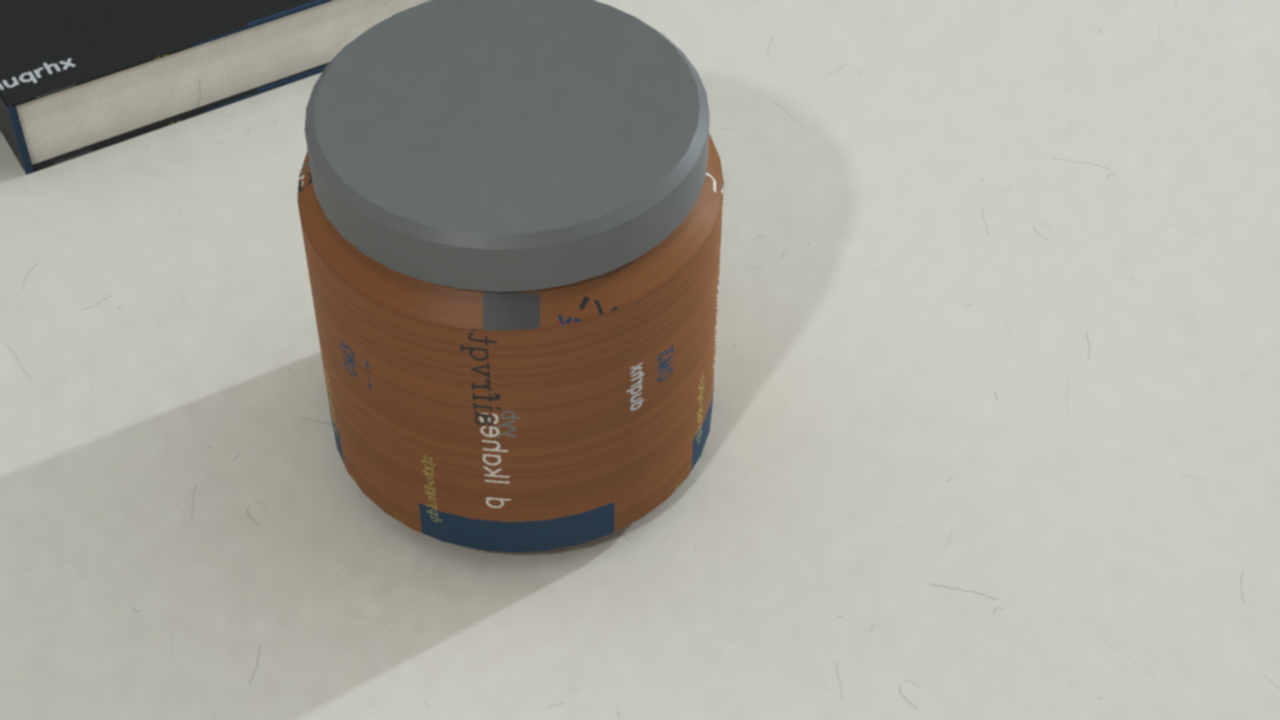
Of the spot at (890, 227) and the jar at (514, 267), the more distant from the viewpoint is the spot at (890, 227).
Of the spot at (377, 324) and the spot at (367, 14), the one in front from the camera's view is the spot at (377, 324).
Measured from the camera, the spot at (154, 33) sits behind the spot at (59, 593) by 0.099 m.
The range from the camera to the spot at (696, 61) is 0.561 m.
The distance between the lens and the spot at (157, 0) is 0.540 m.
